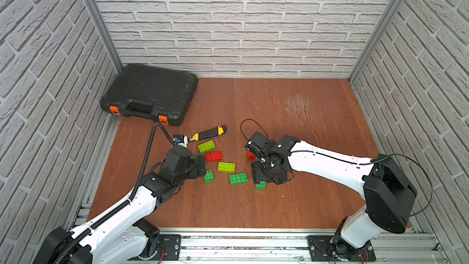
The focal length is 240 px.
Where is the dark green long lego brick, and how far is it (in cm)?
(237, 179), 88.6 cm
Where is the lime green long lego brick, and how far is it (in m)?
(206, 147), 0.969 m
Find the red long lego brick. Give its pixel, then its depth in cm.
(209, 156), 94.0 cm
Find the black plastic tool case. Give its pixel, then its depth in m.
(165, 96), 1.057 m
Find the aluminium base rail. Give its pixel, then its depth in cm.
(202, 257), 74.4 cm
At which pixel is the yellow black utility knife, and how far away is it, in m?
(219, 130), 1.023 m
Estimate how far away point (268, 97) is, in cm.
115.8
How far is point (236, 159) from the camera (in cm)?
95.2
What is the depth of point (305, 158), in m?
0.562
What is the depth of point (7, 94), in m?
0.596
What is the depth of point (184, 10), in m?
0.992
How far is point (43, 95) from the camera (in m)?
0.716
